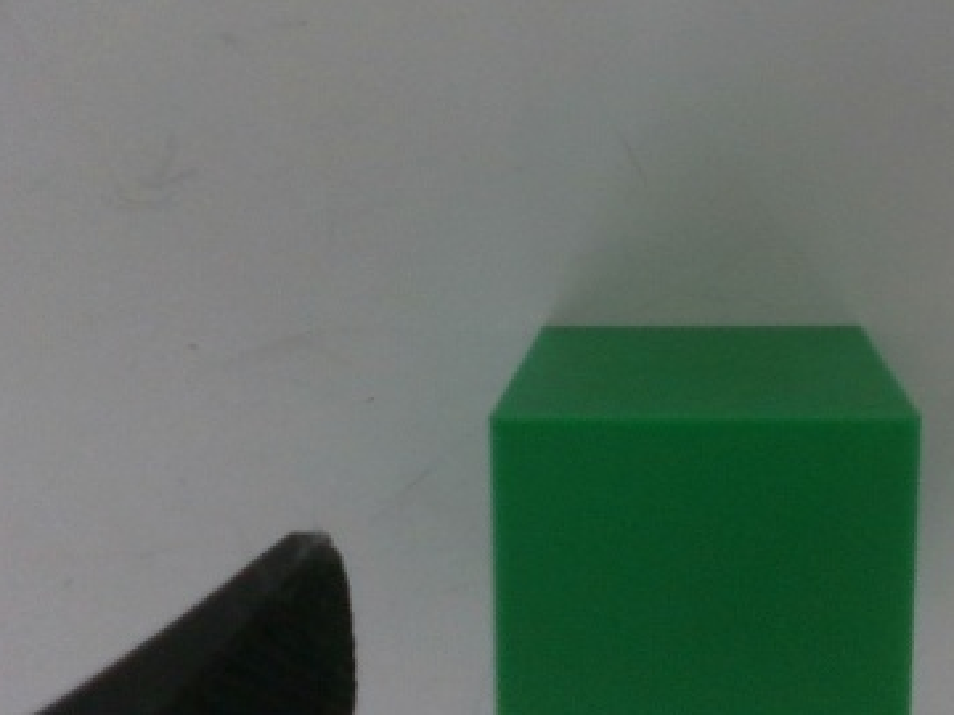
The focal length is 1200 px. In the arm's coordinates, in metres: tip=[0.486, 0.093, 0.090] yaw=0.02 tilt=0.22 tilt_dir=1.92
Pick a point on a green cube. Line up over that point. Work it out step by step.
Green cube: at (703, 544)
Where the gripper would land: (721, 540)
Error right in the picture ~ -0.002 m
Error up in the picture ~ -0.001 m
Picture right, in the arm's axes = (cos(yaw), sin(yaw)) = (cos(0.02), sin(0.02)) = (1.000, 0.020)
Picture up, in the arm's axes = (-sin(yaw), cos(yaw)) = (-0.020, 1.000)
Move = error right * picture right + error up * picture up = -0.002 * (1.000, 0.020) + (-0.001) * (-0.020, 1.000) = (-0.002, -0.001) m
New position = tip + move = (0.486, 0.093) + (-0.002, -0.001) = (0.484, 0.092) m
Distance to move = sqrt((-0.002)**2 + (-0.001)**2) = 0.002 m
Lined up to begin with (within 0.02 m)? 0.002 < 0.02, so yes
